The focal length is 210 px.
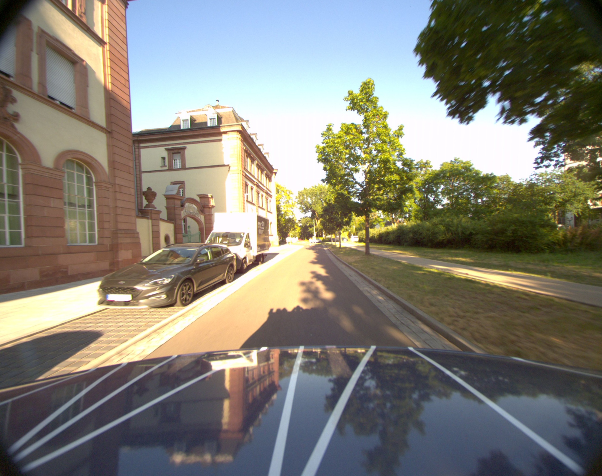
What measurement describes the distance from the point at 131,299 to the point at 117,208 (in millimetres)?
8197

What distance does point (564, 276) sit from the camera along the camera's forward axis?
6551 mm

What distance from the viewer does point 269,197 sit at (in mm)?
39424

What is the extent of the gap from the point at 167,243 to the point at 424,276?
15758mm

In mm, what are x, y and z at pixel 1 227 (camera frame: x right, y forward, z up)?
(-9870, 6926, 429)

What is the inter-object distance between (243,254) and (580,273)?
39.1ft

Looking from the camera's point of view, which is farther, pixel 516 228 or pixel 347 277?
pixel 516 228

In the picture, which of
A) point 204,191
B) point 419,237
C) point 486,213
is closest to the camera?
point 419,237

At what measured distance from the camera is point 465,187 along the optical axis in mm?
63209

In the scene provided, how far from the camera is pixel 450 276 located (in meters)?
7.46

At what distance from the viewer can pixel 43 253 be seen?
7408 millimetres

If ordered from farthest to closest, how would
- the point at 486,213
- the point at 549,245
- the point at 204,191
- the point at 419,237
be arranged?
the point at 486,213
the point at 204,191
the point at 419,237
the point at 549,245

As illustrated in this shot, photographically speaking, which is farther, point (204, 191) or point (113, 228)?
point (204, 191)

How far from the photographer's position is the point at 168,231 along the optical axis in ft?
49.5

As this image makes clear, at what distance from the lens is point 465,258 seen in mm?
11447

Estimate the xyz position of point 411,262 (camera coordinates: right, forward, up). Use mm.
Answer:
(5981, 11603, -1242)

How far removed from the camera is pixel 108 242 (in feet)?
31.7

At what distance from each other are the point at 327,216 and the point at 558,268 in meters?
18.6

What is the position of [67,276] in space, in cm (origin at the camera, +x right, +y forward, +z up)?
(-893, 804, -137)

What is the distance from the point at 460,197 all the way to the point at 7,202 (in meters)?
83.5

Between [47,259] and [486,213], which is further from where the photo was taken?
[486,213]

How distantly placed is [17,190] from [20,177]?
44 centimetres

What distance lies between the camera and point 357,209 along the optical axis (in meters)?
12.0
